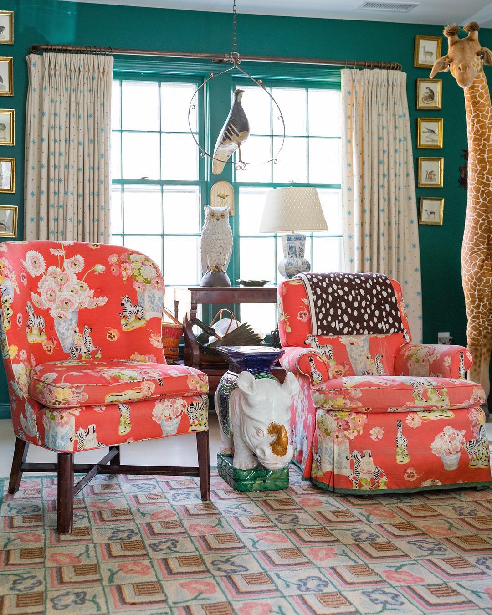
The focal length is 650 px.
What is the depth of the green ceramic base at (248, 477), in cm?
273.2
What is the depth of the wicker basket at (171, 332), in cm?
416.4
